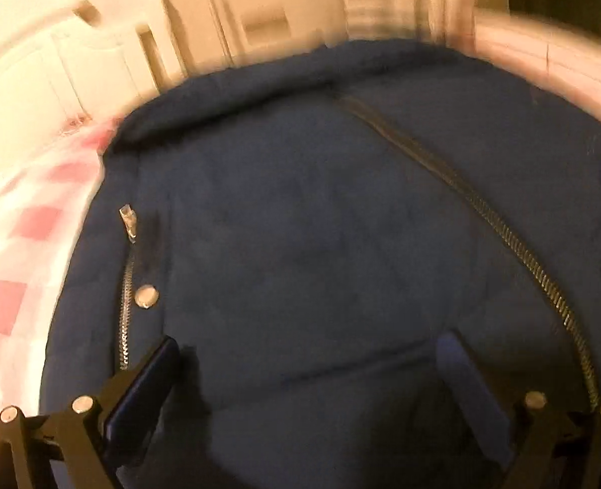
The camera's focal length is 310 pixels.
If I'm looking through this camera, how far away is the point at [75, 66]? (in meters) 0.800 meters
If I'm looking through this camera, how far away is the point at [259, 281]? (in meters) 0.148 meters
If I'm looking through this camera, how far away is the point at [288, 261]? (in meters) 0.154 meters
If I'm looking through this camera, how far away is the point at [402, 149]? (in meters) 0.214 meters
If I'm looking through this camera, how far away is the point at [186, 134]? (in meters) 0.297 meters
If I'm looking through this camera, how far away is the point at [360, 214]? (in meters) 0.172 meters
